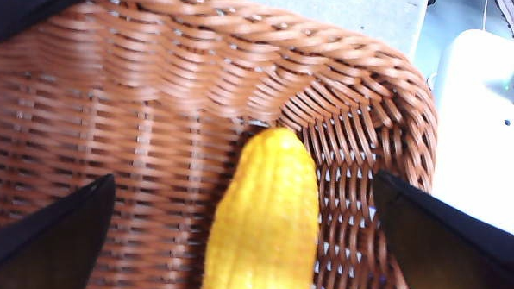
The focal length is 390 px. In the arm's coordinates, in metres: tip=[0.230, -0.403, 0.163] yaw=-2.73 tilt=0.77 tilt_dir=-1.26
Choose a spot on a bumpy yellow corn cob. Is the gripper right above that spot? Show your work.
Bumpy yellow corn cob: pixel (263, 229)
Spot straight below the gripper: (236, 202)
Offset right in the picture ≈ 0.011 m
Offset up in the picture ≈ -0.010 m
Picture right, in the arm's axes = (cos(yaw), sin(yaw)) = (cos(-2.73), sin(-2.73)) = (-0.916, -0.400)
Picture up, in the arm's axes = (-sin(yaw), cos(yaw)) = (0.400, -0.916)
Move = offset right × picture right + offset up × picture up = 0.011 × (-0.916, -0.400) + (-0.010) × (0.400, -0.916) = (-0.014, 0.005) m
Target = tip + move = (0.230, -0.403) + (-0.014, 0.005) = (0.216, -0.398) m
Distance to move = √((-0.014)² + 0.005²) = 0.015 m
Lined up (within 0.02 m)? 0.015 < 0.02, so yes
